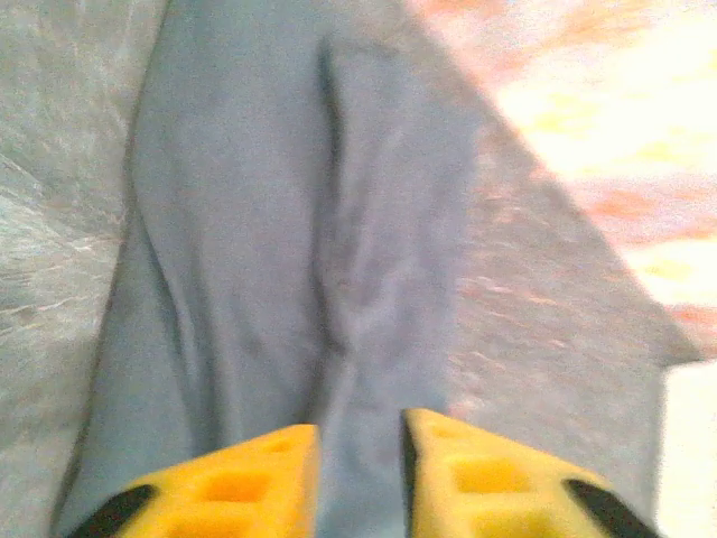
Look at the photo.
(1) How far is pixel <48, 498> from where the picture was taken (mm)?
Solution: 162mm
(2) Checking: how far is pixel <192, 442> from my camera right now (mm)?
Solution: 196mm
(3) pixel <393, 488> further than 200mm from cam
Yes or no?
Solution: yes
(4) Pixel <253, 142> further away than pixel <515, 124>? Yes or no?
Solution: no
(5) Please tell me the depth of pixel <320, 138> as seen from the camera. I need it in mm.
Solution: 251mm
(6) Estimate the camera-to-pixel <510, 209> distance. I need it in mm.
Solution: 376mm
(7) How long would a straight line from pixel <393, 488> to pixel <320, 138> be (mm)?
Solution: 217mm
